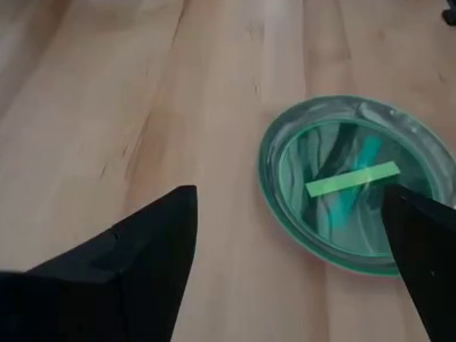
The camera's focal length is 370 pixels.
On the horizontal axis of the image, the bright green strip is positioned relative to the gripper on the right.
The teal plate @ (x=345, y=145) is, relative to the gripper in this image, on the right.
